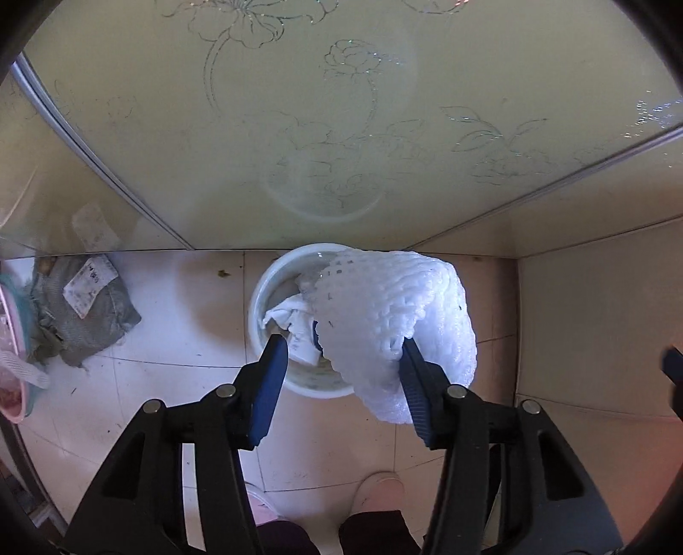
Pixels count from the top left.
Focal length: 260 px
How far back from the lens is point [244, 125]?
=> It's 13.8 cm away.
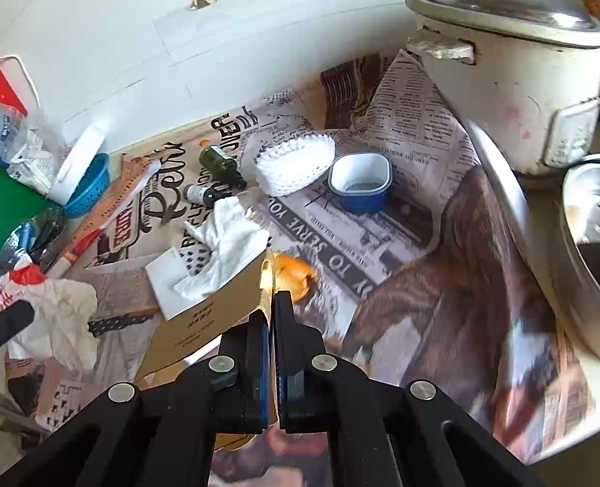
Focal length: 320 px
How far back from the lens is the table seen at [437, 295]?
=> It's 27.1 cm away.
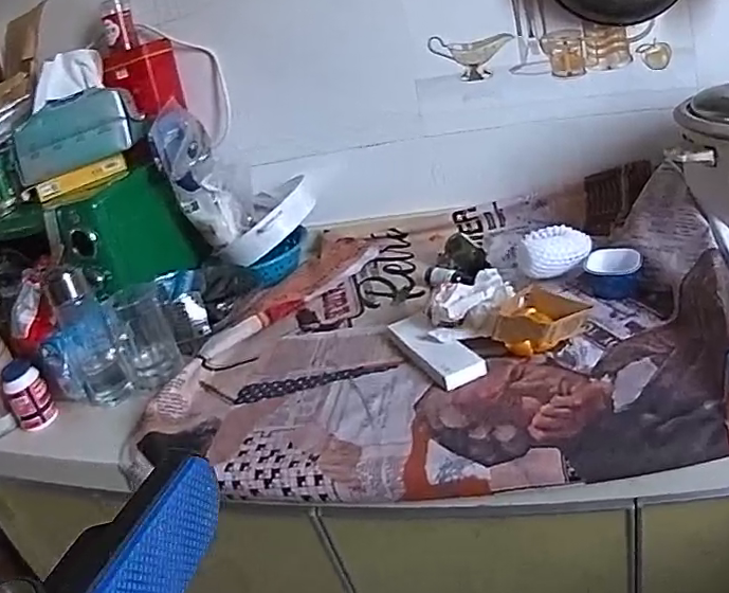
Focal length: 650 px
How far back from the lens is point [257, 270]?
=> It's 98.6 cm away.
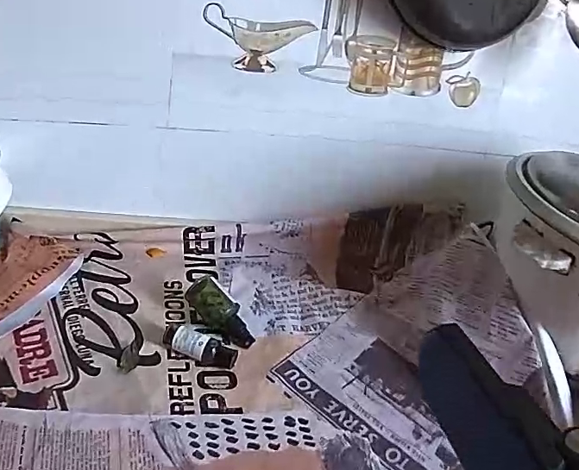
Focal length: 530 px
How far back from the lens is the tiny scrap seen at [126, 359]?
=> It's 51.1 cm away.
